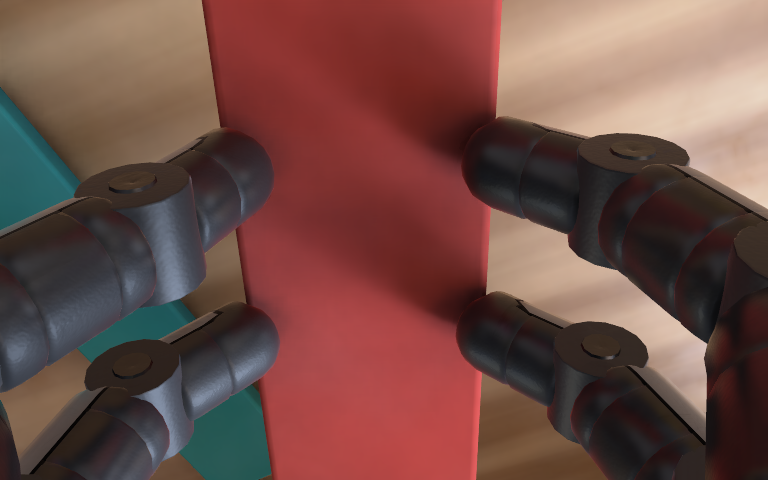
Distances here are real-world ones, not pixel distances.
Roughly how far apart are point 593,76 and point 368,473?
17.1 centimetres

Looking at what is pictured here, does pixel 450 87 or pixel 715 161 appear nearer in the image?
pixel 450 87

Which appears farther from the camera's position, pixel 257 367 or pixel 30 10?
pixel 30 10

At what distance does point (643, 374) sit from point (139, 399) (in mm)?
83

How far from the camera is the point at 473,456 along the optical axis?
170 mm

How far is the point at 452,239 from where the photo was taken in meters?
0.14

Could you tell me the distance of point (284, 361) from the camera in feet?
0.51

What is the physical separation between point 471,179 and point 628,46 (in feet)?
0.56

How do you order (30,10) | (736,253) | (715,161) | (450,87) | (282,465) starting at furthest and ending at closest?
(715,161)
(30,10)
(282,465)
(450,87)
(736,253)

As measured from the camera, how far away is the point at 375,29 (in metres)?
0.12

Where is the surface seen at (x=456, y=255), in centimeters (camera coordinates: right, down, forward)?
(1.4, 0.3, 14.2)

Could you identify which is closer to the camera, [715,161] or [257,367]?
[257,367]

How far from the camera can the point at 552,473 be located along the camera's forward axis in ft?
1.22

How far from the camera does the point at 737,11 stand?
256 mm

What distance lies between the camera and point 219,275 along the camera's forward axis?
0.30 metres

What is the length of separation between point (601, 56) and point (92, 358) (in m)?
0.24

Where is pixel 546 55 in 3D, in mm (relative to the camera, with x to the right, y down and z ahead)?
(60, -68, 262)

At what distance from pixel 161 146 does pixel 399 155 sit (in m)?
0.17

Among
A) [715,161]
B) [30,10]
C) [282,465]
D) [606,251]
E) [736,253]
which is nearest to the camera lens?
[736,253]

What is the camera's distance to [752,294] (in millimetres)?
75

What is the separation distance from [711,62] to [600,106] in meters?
0.04

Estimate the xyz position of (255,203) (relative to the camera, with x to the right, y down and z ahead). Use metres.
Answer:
(-0.021, -0.006, 0.119)

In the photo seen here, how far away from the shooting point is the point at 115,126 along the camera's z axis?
27.1cm
